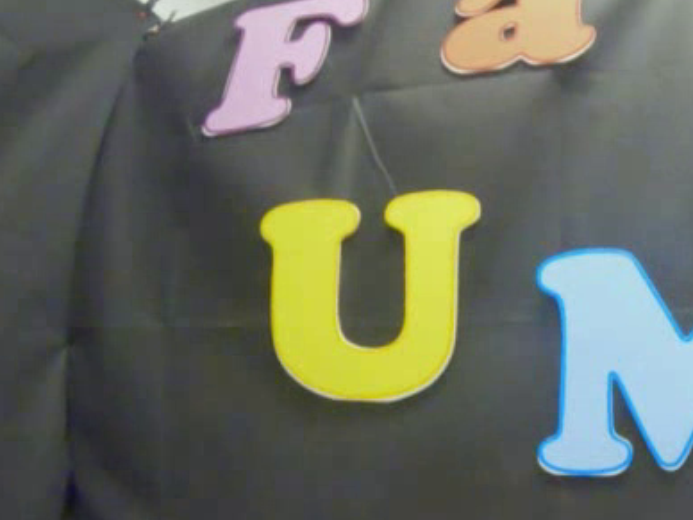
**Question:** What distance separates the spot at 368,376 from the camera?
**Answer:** 21.8in

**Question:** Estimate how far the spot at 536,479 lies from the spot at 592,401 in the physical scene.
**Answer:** 4.0in

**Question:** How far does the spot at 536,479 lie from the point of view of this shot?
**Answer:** 18.2in

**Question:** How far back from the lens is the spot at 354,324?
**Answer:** 22.7in

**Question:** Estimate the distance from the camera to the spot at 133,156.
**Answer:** 31.0in

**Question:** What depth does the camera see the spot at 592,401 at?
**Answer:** 17.4in

